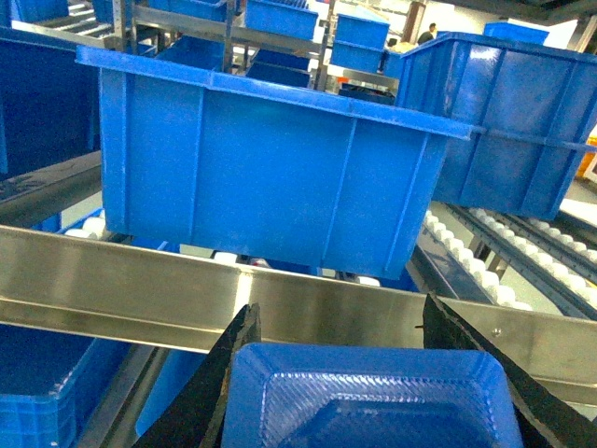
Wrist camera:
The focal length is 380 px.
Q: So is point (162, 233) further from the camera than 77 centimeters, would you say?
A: no
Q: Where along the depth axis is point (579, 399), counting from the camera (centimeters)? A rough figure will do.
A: around 38 centimeters
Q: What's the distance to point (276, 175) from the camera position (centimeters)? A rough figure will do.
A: around 35 centimeters
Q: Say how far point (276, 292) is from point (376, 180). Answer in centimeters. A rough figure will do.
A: around 14 centimeters
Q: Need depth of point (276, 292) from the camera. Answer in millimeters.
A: around 327 millimeters
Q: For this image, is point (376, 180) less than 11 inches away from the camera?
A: no
